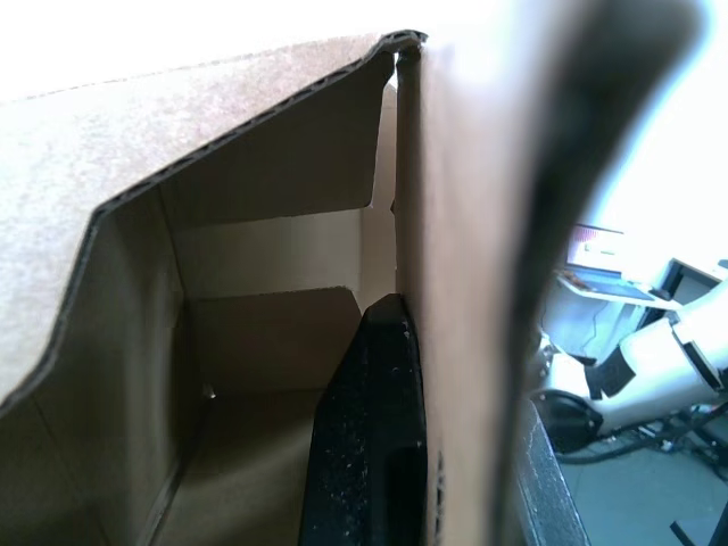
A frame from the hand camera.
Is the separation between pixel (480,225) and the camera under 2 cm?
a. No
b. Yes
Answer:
a
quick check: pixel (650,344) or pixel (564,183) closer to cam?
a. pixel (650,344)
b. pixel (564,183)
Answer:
b
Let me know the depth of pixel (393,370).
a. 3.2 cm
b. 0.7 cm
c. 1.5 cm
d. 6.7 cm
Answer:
d
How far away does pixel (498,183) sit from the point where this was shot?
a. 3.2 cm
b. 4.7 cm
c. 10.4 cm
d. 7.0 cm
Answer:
b
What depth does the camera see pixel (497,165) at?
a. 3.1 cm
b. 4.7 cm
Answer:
b
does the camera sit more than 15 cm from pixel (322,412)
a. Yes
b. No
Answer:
b
